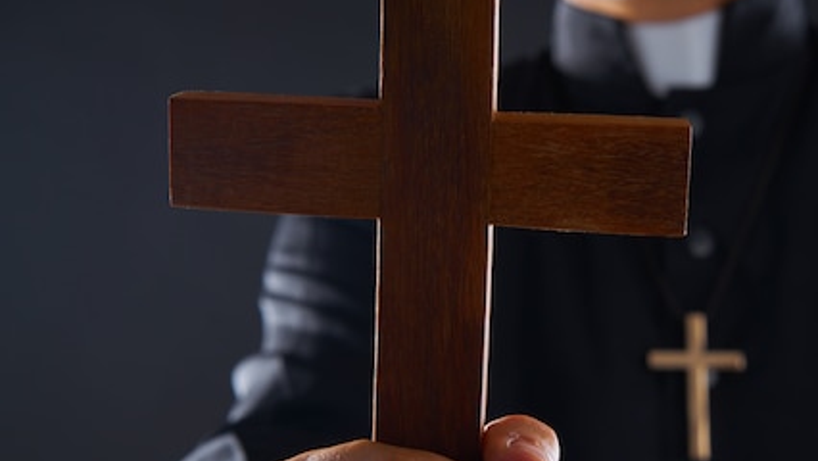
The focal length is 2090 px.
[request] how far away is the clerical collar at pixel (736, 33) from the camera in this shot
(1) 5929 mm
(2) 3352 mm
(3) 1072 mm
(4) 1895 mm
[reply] 3
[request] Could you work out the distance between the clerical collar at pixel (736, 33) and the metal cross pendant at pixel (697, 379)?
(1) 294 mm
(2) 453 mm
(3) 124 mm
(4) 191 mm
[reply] 4
